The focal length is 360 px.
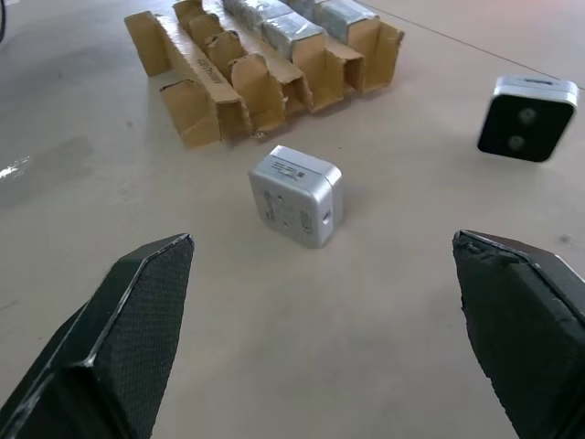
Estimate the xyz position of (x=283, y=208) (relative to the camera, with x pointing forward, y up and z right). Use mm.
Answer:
(173, 5, -2)

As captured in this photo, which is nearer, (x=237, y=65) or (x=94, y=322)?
(x=94, y=322)

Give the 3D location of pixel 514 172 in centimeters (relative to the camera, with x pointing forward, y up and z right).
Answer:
(19.7, 2.5, 12.4)

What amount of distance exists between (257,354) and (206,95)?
16.4 centimetres

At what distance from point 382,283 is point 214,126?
15.3 cm

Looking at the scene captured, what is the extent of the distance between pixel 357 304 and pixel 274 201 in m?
0.061

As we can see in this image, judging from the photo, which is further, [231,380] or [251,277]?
[251,277]

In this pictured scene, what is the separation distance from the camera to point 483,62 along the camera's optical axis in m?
0.273

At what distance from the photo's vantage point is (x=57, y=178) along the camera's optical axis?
246 mm

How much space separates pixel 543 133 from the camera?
7.48 inches

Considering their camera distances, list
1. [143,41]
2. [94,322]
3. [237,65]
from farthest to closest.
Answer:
1. [143,41]
2. [237,65]
3. [94,322]

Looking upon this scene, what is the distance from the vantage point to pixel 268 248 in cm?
18.4

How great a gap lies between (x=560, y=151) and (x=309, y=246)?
0.154 m

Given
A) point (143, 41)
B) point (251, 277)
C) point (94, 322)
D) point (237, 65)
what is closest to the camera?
point (94, 322)

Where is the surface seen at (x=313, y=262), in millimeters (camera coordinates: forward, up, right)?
(173, -21, 12)

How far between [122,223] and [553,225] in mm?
223

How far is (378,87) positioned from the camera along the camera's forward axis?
262 millimetres

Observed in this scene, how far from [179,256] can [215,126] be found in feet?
0.543

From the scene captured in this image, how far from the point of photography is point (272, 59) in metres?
0.249

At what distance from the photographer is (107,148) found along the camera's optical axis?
26.3cm

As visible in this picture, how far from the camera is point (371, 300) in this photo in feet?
0.508

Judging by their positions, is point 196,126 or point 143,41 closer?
point 196,126

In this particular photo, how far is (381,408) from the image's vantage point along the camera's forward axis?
11.5 cm
